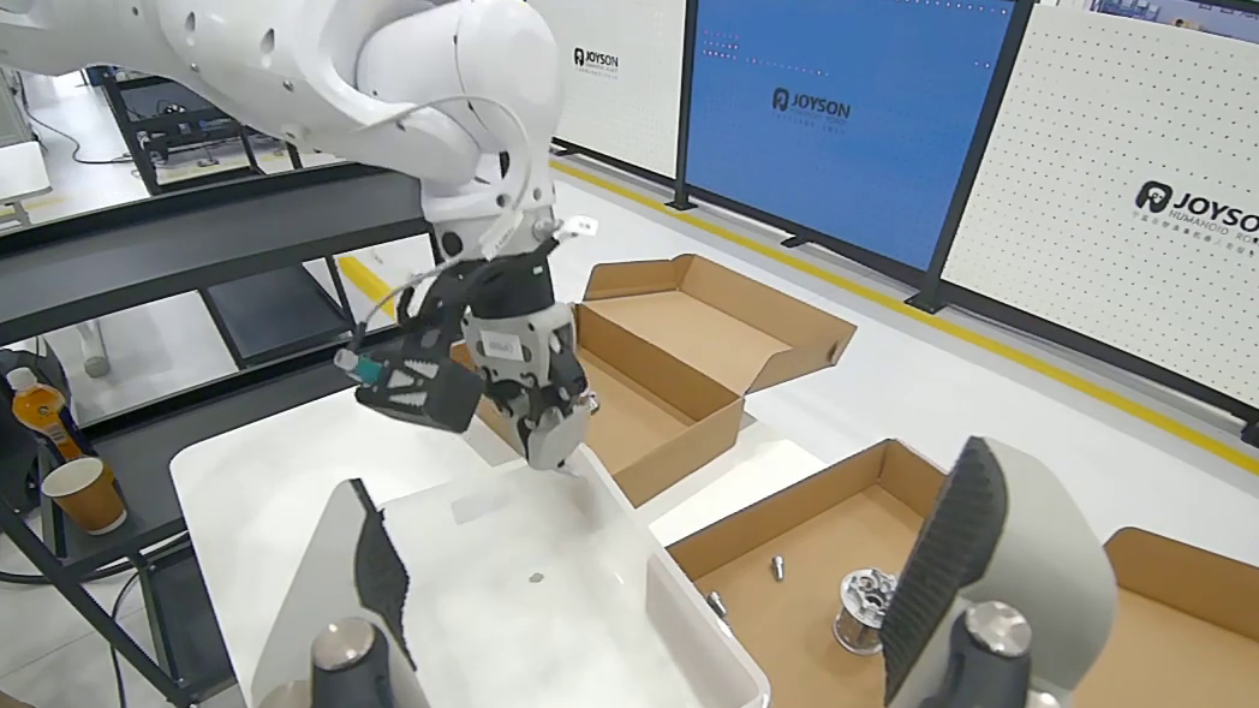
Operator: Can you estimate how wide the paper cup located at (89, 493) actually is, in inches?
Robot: 4.2
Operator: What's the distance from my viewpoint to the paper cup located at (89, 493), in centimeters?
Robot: 72.5
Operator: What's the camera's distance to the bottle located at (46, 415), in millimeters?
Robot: 729
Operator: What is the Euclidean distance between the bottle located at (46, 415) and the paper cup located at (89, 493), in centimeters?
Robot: 12.7
